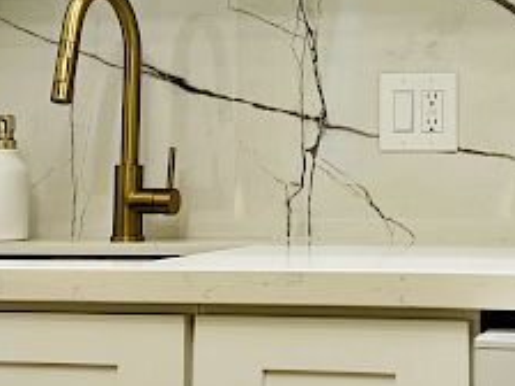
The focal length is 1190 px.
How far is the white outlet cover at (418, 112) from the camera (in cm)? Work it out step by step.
Edges: (418, 72), (418, 152)
True size ≈ 11.9 cm
Size in pixels = 152 - 72 = 80 px
Distance = focal length × true size / size in pixels = 1190 × 11.9 / 80 = 177.0 cm
